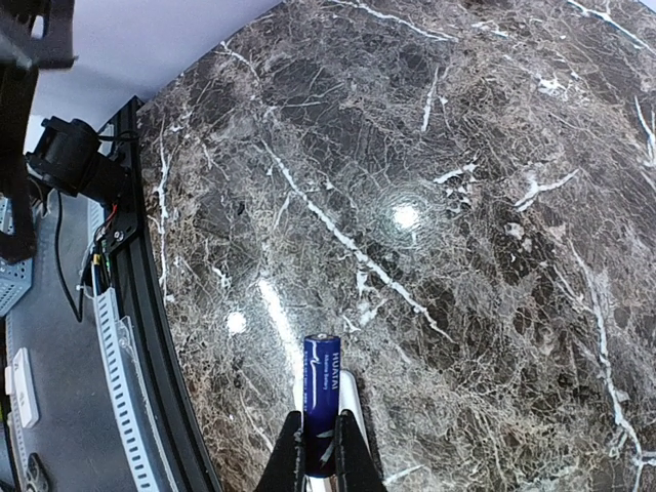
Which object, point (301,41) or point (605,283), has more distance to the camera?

point (301,41)

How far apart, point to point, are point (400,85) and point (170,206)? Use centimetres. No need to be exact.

30

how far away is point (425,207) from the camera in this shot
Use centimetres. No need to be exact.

28

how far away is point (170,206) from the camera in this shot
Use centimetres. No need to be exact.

40

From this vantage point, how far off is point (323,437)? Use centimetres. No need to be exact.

9

